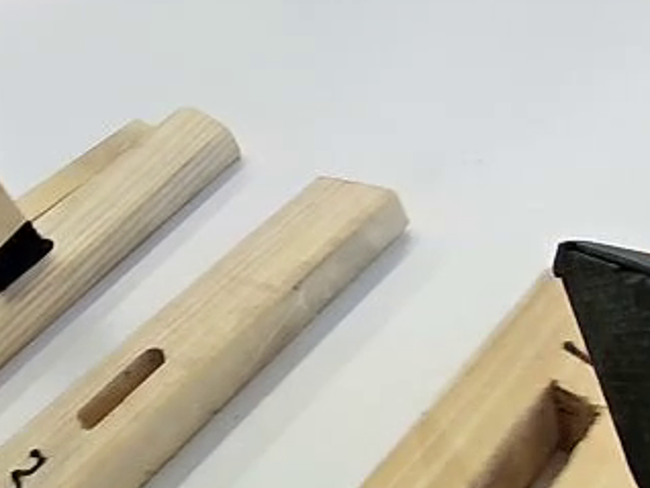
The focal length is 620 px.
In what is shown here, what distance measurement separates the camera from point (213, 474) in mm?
186

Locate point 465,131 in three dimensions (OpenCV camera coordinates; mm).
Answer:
(59, -49, 278)

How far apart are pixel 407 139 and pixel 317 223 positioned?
82 mm

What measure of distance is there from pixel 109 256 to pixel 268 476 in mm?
119

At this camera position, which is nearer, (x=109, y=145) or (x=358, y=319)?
(x=358, y=319)

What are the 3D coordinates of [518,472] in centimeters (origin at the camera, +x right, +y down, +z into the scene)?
(4.5, 5.4, 15.7)

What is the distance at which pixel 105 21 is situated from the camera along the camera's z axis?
1.555 feet

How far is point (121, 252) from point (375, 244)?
0.359 feet

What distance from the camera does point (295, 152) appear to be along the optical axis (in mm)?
295

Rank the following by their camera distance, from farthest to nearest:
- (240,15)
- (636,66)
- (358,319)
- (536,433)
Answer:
1. (240,15)
2. (636,66)
3. (358,319)
4. (536,433)

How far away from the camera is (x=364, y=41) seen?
1.163 feet

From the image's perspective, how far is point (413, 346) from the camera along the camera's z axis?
0.21 m

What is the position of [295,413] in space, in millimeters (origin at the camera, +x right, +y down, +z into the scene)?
(-10, 53, 196)

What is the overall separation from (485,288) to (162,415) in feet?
0.37

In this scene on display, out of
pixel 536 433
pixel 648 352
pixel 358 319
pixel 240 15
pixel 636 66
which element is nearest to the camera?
pixel 648 352

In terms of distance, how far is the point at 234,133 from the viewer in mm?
318

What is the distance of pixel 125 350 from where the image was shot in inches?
7.78

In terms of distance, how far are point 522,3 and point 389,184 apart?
0.15 meters

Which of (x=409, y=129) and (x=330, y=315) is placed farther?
(x=409, y=129)

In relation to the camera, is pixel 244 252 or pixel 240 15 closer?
pixel 244 252

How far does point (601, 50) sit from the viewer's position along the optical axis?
299 millimetres

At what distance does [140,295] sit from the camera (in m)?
0.25

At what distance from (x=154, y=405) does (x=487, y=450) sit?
9.2 centimetres
